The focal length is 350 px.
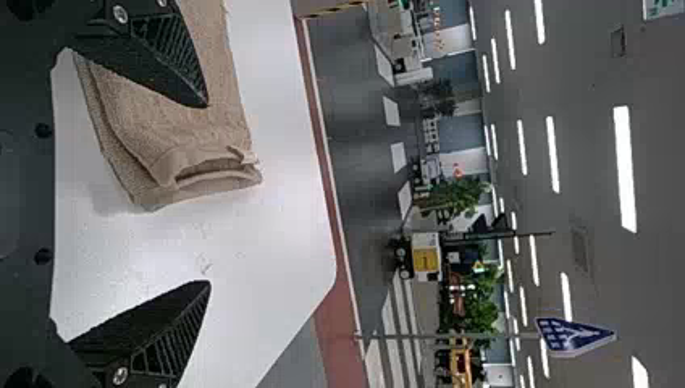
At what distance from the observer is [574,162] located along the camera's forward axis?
489.6cm

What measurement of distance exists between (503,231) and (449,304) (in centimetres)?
512.4

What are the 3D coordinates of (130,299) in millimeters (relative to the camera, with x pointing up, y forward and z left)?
(-73, 238, 149)

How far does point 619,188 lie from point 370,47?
14.103ft

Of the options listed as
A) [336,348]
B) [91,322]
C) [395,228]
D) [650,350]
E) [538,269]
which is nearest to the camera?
[91,322]

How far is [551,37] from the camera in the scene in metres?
5.16

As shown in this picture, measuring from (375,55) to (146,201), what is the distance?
677.4 cm

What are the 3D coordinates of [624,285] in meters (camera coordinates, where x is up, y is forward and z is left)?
(-1.022, 3.828, -3.048)

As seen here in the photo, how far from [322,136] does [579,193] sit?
12.736ft

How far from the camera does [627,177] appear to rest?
340.1 centimetres

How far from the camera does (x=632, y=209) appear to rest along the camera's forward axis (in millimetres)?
3412

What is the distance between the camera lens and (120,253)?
0.24 metres

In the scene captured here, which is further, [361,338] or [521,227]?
[521,227]

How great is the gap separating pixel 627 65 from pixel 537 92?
329.7cm

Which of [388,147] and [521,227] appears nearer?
[388,147]

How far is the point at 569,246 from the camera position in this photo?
5551 mm

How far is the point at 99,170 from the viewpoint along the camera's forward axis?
0.23 metres

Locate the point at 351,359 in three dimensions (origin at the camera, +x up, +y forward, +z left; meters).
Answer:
(-1.520, 3.178, -0.033)

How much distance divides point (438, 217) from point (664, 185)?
624.6 cm

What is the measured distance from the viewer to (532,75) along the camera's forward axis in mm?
6425

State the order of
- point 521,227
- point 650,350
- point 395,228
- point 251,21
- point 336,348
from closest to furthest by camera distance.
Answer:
point 251,21 < point 336,348 < point 650,350 < point 395,228 < point 521,227

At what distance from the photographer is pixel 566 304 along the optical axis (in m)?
6.05

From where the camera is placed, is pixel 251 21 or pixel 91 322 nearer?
pixel 91 322
